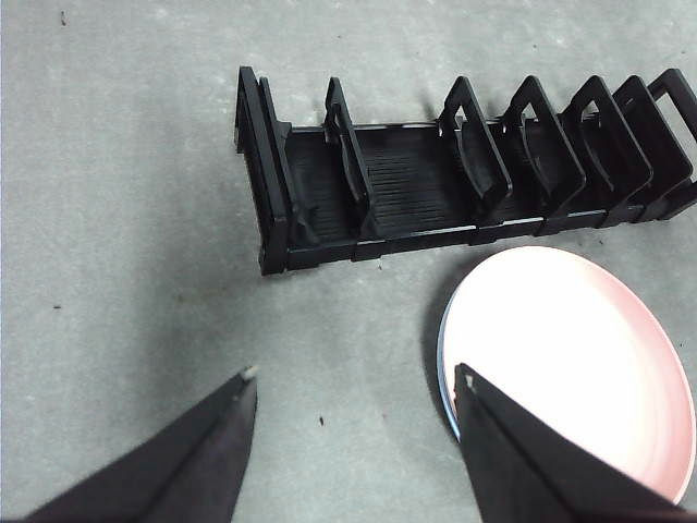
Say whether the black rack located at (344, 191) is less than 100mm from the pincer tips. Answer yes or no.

No

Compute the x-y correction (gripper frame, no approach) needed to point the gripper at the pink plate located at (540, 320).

The gripper should go 145mm right and 111mm down.

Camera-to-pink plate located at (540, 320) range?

394mm.

